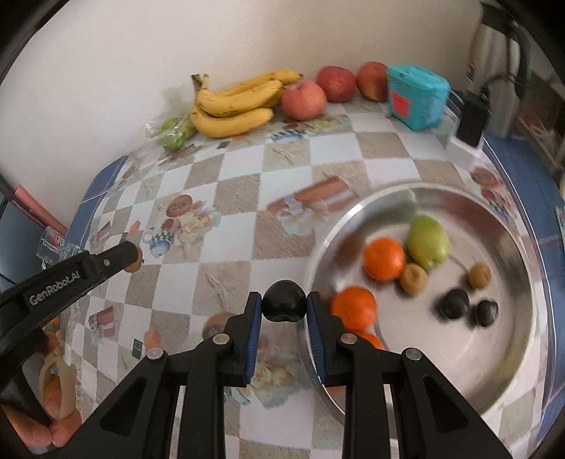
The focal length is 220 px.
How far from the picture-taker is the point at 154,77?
0.329m

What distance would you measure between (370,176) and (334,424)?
9.98 inches

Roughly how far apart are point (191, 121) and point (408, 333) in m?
0.459

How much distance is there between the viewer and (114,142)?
471 mm

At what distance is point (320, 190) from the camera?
0.236 m

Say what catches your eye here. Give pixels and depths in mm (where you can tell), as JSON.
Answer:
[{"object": "green pear-like fruit", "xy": [428, 242], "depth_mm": 145}, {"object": "round metal tray", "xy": [511, 353]}]

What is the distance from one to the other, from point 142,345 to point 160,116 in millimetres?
514

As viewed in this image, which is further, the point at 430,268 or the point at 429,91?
the point at 429,91

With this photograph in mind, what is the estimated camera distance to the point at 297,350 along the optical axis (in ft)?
0.549

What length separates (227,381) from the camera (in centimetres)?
6.3

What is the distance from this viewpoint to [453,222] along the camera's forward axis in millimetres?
169

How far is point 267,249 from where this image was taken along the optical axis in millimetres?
221

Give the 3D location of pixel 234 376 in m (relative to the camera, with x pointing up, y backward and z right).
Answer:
(-0.045, -0.062, -0.016)

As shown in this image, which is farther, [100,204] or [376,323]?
[100,204]

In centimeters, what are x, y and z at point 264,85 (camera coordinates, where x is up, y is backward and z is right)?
(25.6, -28.5, -2.7)

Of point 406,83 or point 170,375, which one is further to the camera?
point 406,83

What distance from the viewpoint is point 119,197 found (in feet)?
1.211

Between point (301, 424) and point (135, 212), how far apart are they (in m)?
0.402
